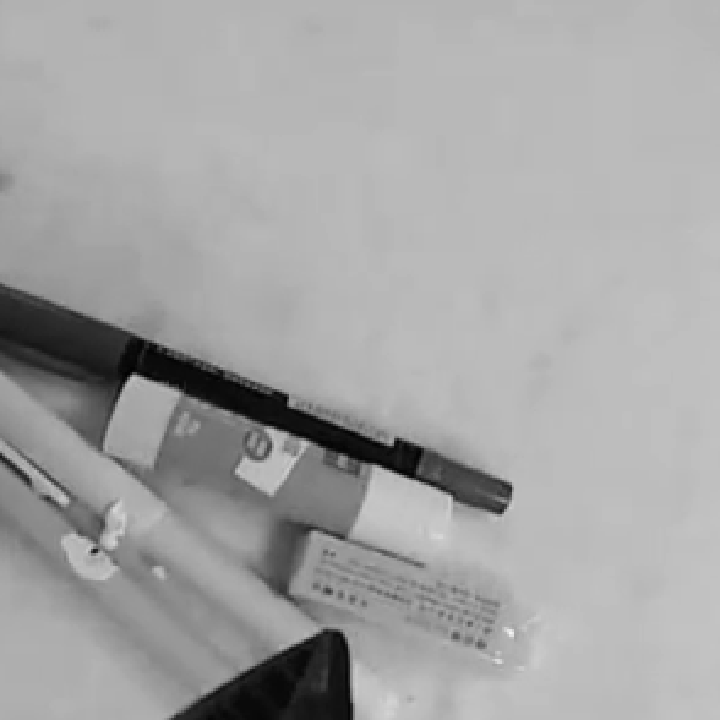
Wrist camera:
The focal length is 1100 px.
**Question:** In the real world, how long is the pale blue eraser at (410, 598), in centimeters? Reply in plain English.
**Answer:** The estimated length of the pale blue eraser at (410, 598) is 6.4 centimetres.

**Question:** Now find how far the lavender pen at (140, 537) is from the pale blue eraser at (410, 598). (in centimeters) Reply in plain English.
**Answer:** The straight-line distance between the pale blue eraser at (410, 598) and the lavender pen at (140, 537) is 6.4 centimetres.

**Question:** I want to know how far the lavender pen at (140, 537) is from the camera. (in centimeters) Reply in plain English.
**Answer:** The distance from the camera to the lavender pen at (140, 537) is 25.0 centimetres.

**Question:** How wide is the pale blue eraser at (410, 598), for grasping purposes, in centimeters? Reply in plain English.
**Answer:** The width of the pale blue eraser at (410, 598) is 1.6 centimetres.

